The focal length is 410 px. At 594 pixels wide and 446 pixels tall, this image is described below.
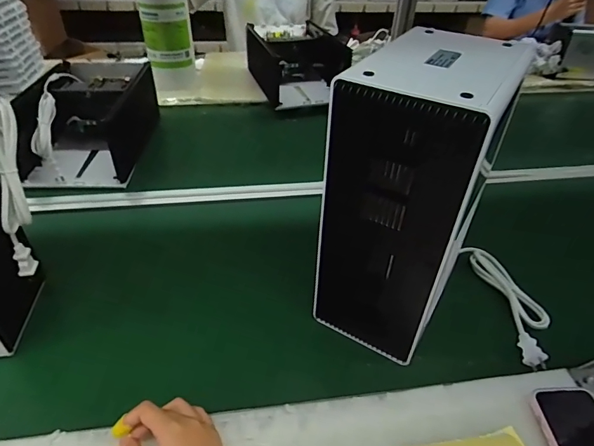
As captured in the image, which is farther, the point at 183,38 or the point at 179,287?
the point at 183,38

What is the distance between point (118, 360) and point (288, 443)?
0.309 metres

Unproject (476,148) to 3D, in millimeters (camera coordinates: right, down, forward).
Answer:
(143, -59, 324)

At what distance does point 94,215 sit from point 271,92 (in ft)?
2.321

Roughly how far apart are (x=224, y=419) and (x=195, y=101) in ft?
2.849

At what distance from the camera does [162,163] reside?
44.68 inches

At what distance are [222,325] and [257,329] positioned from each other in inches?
2.31

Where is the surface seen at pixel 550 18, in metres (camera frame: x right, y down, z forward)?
(0.933, -0.751, 1.495)

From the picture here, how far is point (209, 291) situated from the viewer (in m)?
0.640

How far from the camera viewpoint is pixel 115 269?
2.072 feet

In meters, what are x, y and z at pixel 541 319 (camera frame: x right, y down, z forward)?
(0.337, 0.133, 0.560)

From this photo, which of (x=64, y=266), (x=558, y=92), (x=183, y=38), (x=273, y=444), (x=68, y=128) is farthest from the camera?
(x=558, y=92)

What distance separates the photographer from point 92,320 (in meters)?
0.606

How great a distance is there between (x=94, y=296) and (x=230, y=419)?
0.305 metres

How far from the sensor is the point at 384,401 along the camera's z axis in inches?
18.47

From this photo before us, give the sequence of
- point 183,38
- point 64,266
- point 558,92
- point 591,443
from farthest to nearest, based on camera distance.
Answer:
point 558,92 > point 183,38 > point 64,266 > point 591,443

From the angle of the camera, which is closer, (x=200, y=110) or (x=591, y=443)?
(x=591, y=443)

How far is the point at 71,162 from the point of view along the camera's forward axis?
84.0 centimetres

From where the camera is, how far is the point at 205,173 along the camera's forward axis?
1.137m

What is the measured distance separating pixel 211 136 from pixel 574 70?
3.800 feet

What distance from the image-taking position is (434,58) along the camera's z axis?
15.47 inches

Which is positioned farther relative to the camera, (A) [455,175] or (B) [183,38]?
(B) [183,38]

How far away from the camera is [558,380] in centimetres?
49.0
